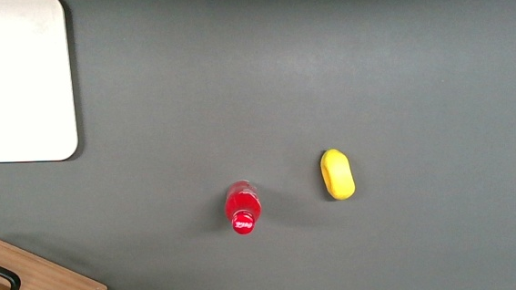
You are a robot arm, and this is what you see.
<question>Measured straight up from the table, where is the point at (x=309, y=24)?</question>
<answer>0 mm</answer>
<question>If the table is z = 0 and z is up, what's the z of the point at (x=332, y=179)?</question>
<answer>45 mm</answer>
